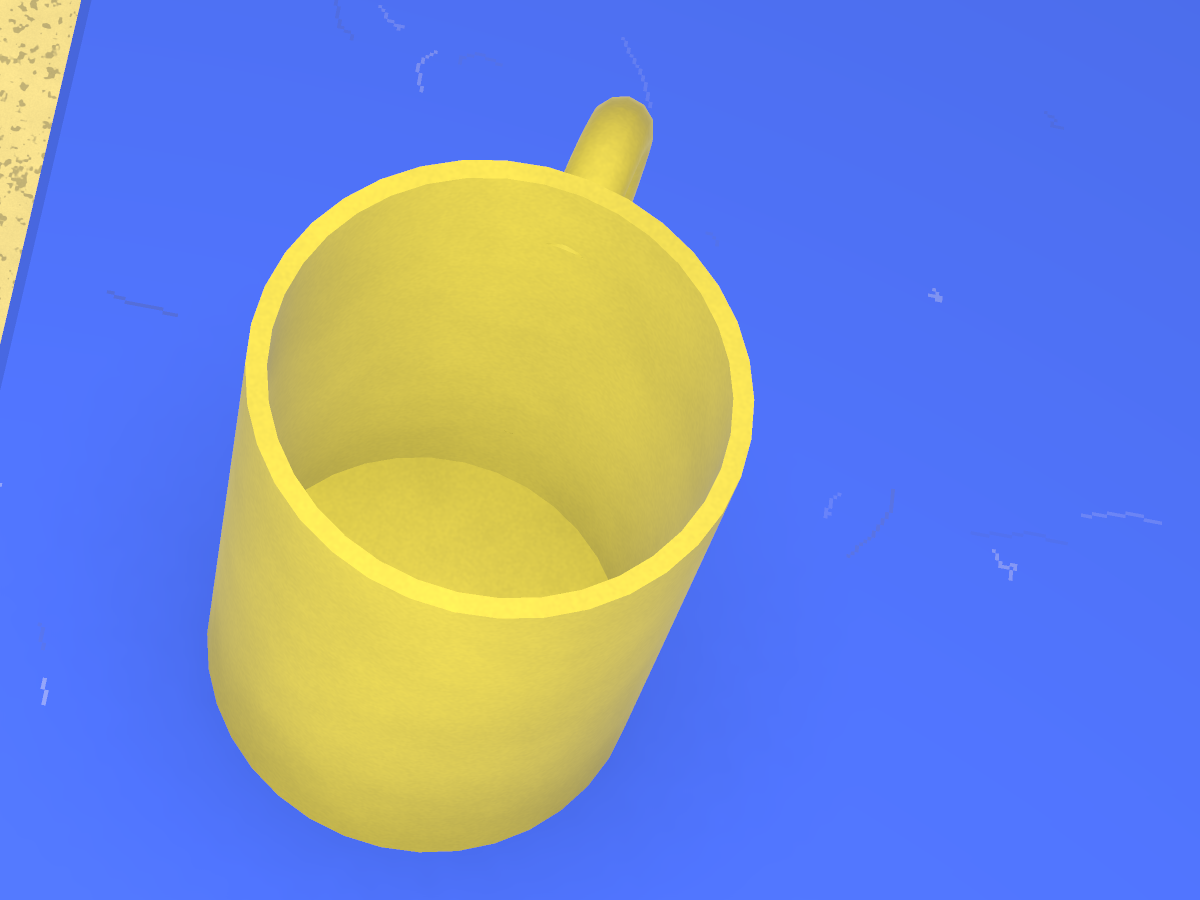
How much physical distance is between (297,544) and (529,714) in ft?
0.160

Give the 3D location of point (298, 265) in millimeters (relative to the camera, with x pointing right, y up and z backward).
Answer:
(-42, 26, -465)

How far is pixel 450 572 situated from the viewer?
1.809 ft

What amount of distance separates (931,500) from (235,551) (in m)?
0.141

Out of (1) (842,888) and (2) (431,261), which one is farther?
(1) (842,888)

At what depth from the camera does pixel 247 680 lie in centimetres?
51.2

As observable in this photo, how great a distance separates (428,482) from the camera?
1.830 feet

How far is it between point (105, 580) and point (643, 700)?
9.1cm

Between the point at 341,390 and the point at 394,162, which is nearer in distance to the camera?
the point at 341,390

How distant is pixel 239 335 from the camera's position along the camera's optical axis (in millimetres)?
569

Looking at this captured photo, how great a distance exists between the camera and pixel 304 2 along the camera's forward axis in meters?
0.600

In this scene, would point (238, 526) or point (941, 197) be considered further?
point (941, 197)

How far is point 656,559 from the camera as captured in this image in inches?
17.88

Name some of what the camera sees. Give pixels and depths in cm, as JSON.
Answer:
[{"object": "mug", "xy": [476, 463], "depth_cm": 56.0}]

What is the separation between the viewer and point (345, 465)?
0.554m

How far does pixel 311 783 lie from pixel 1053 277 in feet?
0.563

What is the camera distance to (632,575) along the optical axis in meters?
0.453

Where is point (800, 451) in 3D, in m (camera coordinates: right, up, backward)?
(0.035, 0.000, -0.576)
